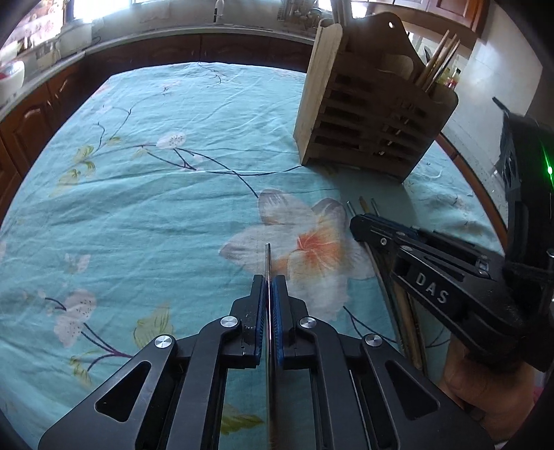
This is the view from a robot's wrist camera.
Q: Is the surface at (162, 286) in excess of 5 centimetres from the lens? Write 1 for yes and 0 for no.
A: 1
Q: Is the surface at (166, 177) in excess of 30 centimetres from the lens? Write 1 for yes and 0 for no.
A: 0
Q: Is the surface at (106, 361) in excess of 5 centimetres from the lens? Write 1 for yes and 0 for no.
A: 1
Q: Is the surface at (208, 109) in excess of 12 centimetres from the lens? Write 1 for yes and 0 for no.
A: 1
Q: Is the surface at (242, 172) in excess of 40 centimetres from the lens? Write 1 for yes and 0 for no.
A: 0
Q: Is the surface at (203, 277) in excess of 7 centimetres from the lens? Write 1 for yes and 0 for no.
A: 1
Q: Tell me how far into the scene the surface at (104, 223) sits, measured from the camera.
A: 12.6 centimetres, roughly.
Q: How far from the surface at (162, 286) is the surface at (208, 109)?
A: They're about 21.6 centimetres apart.
